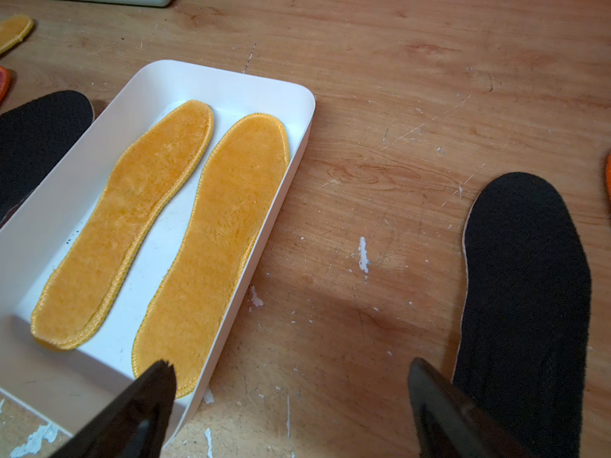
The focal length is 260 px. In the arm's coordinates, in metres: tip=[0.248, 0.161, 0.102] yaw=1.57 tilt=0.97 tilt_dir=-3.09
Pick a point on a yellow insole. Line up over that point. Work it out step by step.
Yellow insole: at (156, 164)
Spot straight below the gripper: (299, 375)
Gap right in the image ≈ -0.133 m
Gap up in the image ≈ 0.163 m
Image right, in the arm's axes = (cos(yaw), sin(yaw)) = (cos(1.57), sin(1.57)) = (0.001, 1.000)
Image up, in the arm's axes = (-sin(yaw), cos(yaw)) = (-1.000, 0.001)
Move = gap right × image right + gap up × image up = -0.133 × (0.001, 1.000) + 0.163 × (-1.000, 0.001) = (-0.163, -0.133) m
New position = tip + move = (0.248, 0.161) + (-0.163, -0.133) = (0.085, 0.028) m
Length of the move = √((-0.163)² + (-0.133)²) = 0.210 m
Lined up to begin with (within 0.02 m)? 0.210 ≥ 0.02, so no
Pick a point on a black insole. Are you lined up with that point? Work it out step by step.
Black insole: at (519, 371)
Spot straight below the gripper: (299, 375)
Gap right in the image ≈ 0.138 m
Gap up in the image ≈ 0.003 m
Image right, in the arm's axes = (cos(yaw), sin(yaw)) = (cos(1.57), sin(1.57)) = (0.001, 1.000)
Image up, in the arm's axes = (-sin(yaw), cos(yaw)) = (-1.000, 0.001)
Move = gap right × image right + gap up × image up = 0.138 × (0.001, 1.000) + 0.003 × (-1.000, 0.001) = (-0.003, 0.138) m
New position = tip + move = (0.248, 0.161) + (-0.003, 0.138) = (0.245, 0.299) m
Length of the move = √((-0.003)² + 0.138²) = 0.138 m
Lined up (within 0.02 m)? 0.138 ≥ 0.02, so no
